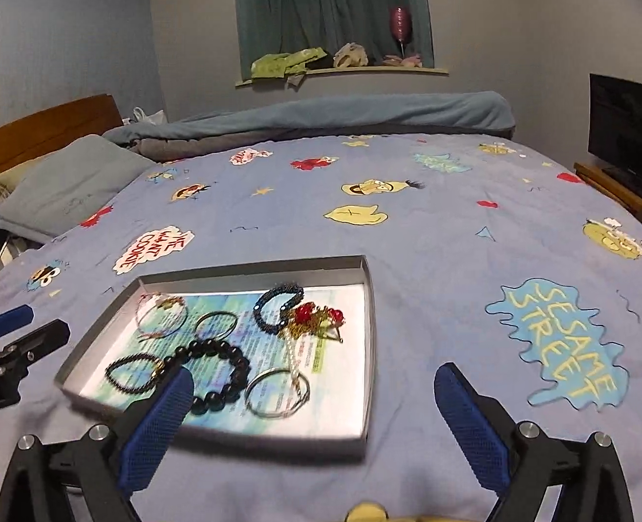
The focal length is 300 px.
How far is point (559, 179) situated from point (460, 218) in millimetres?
424

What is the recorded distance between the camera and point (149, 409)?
0.07 meters

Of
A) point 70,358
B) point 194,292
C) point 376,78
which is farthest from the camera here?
point 376,78

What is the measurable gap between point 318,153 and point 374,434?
84.9 cm

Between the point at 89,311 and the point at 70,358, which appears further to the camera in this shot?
the point at 89,311

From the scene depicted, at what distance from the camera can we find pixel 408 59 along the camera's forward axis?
6.427ft

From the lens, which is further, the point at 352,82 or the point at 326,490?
the point at 352,82

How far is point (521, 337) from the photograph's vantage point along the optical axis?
0.715 ft

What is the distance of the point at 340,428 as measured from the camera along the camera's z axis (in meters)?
0.18

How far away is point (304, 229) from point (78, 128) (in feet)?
5.30

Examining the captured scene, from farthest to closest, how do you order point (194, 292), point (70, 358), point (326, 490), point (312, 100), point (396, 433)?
point (312, 100), point (194, 292), point (70, 358), point (396, 433), point (326, 490)

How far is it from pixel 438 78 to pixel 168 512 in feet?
8.34

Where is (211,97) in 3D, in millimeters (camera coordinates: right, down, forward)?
(-861, -1339, 2070)

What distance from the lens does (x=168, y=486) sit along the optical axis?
0.478 ft

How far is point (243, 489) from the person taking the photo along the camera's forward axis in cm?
14.5

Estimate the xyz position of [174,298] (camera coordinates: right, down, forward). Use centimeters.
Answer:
(-18.0, 4.3, 33.7)

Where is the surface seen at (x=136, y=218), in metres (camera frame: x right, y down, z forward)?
(-0.457, -0.114, 0.646)

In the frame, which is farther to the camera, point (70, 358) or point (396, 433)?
point (70, 358)

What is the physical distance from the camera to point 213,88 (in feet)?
6.66

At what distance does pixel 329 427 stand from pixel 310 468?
0.03m

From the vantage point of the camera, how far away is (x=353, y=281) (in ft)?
1.01

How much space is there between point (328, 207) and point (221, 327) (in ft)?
0.96

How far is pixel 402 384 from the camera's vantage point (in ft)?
0.66
